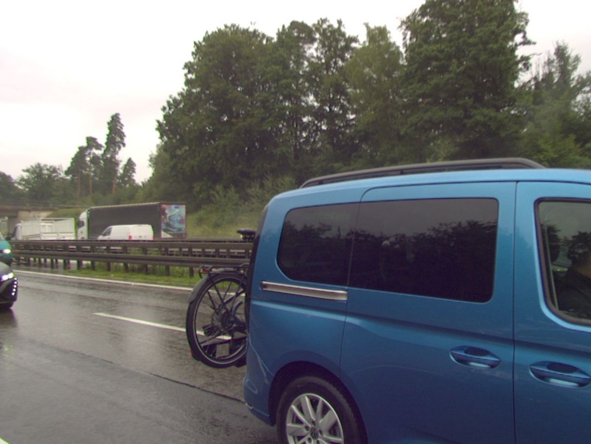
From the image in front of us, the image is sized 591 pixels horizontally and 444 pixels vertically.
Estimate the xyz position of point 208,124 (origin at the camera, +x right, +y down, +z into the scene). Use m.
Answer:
(-10.66, -11.64, 66.84)

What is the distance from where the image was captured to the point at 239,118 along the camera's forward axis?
236 feet

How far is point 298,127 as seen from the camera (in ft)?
225

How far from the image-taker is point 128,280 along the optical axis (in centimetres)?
1801

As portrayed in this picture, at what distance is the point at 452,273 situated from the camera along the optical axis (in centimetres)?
252

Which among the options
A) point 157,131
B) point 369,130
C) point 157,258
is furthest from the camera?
point 157,131

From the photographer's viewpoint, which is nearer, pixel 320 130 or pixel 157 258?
pixel 157 258

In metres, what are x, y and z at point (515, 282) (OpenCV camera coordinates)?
(1.04, 0.28, 2.52)

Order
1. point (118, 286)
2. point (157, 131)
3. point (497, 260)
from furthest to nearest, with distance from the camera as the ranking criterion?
point (157, 131), point (118, 286), point (497, 260)

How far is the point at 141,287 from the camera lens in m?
15.7

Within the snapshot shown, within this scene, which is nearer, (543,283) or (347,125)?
(543,283)

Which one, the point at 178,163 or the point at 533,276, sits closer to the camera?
the point at 533,276

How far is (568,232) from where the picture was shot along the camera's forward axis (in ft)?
7.35

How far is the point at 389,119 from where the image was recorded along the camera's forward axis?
2181 inches

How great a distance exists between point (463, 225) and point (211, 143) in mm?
68176

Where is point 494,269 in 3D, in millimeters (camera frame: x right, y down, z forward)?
(915, 213, 2446)

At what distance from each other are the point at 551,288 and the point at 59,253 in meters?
27.5

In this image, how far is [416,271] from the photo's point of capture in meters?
2.58

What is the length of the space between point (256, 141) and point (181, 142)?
13.9 meters

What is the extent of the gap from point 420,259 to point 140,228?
32388mm

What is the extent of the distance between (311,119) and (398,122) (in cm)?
1621

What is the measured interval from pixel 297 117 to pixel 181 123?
54.3 ft

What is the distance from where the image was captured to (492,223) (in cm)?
244
